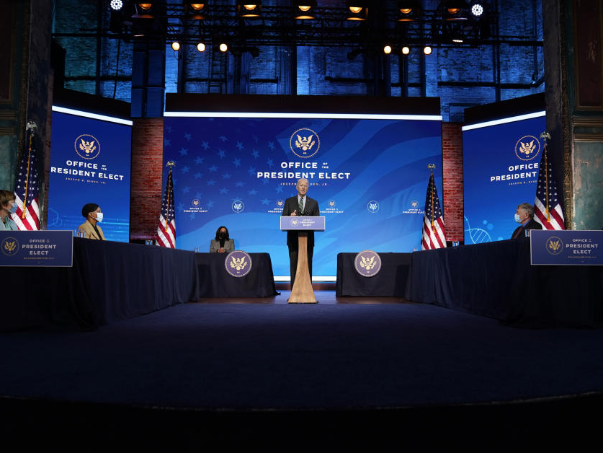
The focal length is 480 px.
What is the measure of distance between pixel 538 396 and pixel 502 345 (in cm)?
126

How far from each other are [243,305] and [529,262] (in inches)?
135

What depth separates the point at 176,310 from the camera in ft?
17.6

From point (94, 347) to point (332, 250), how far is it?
26.1 ft

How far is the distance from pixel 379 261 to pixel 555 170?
271 cm

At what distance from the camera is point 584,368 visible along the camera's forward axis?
2.27m

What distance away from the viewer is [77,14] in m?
12.6

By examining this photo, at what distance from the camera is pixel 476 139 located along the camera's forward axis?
11042 mm

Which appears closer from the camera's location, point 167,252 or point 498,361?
point 498,361

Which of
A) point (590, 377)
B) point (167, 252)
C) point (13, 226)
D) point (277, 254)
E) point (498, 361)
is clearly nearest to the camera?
point (590, 377)

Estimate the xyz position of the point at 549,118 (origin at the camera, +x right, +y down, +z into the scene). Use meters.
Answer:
(3.51, -1.52, 6.70)

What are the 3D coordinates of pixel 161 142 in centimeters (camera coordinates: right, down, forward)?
(-332, -198, 1126)

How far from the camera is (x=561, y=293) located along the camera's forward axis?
12.9 ft

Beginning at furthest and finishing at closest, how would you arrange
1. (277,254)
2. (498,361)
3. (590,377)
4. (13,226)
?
1. (277,254)
2. (13,226)
3. (498,361)
4. (590,377)

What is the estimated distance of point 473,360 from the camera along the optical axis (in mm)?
2472

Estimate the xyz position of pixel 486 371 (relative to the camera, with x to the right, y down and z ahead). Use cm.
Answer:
(86, 67, 220)

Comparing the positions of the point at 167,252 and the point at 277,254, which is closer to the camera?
the point at 167,252

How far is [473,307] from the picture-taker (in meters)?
4.99

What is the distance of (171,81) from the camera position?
12242mm

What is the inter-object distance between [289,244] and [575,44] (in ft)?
15.5

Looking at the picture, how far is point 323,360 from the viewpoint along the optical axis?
247 centimetres

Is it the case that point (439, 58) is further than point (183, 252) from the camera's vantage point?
Yes

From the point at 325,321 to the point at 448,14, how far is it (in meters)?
8.04
